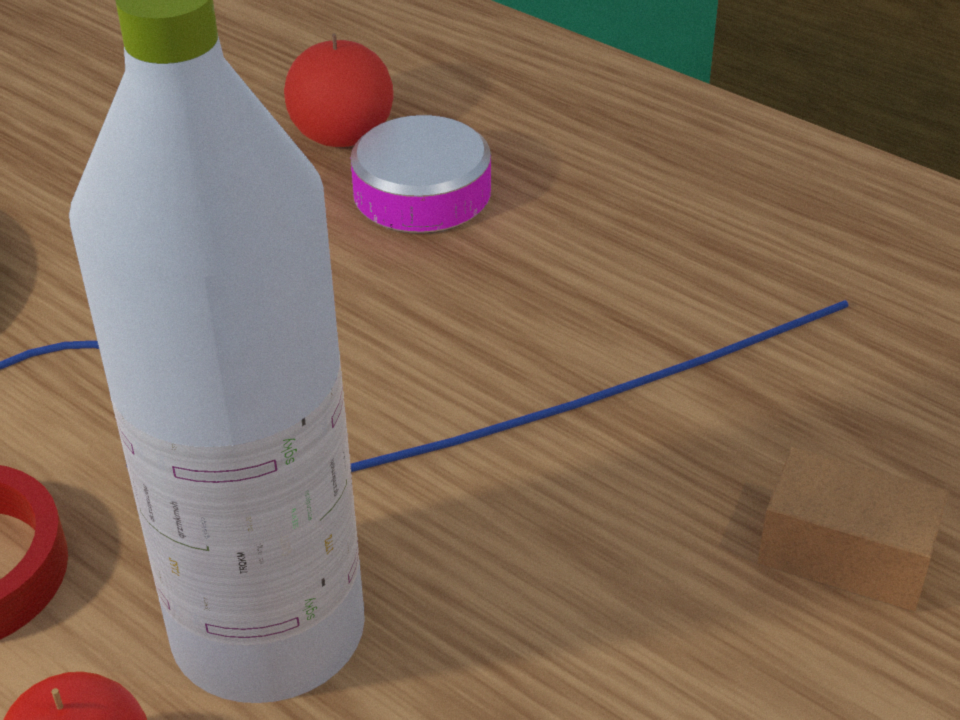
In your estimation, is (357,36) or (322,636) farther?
(357,36)

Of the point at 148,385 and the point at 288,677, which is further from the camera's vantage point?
the point at 288,677

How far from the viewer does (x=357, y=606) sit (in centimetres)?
65.0

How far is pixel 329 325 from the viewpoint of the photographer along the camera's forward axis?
1.785 ft

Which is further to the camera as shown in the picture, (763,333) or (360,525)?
(763,333)

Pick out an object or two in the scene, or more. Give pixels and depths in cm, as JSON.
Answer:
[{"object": "bottle", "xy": [222, 362], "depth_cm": 51.1}]

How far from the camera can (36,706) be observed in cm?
57.3

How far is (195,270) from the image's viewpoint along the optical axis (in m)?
0.485

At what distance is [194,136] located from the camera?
0.476 m

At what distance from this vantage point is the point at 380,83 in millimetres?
932

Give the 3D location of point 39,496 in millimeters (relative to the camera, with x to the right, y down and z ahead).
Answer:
(-208, 64, 699)

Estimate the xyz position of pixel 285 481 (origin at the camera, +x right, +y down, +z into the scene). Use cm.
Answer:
(-7.3, 4.6, 55.9)

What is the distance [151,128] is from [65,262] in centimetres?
42.4

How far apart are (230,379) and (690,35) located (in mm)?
2398

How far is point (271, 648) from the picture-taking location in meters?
0.616

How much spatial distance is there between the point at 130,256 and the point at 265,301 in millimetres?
47

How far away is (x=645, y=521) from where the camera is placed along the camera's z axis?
71.5cm

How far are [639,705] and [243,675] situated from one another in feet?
0.555
